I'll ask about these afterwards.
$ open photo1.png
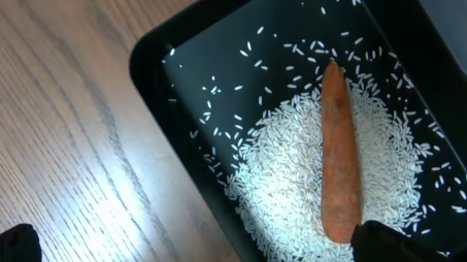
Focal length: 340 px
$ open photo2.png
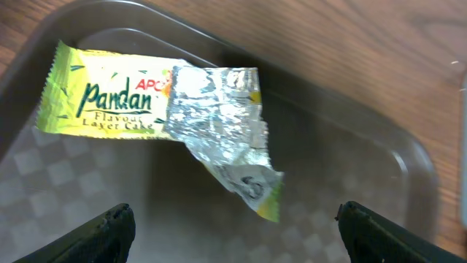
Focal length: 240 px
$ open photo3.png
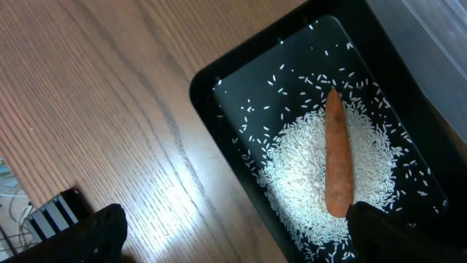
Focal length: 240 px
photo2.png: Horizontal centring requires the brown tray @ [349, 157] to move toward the left.
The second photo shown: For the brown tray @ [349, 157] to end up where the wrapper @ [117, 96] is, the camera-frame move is 162 mm left, 43 mm up and 42 mm back.
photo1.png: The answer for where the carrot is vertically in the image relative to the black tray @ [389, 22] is down.
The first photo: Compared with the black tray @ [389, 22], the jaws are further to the left in the image.
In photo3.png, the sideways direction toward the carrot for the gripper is right.
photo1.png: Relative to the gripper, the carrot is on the right.
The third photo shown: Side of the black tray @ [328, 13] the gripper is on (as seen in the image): left
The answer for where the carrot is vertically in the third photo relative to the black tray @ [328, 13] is down.
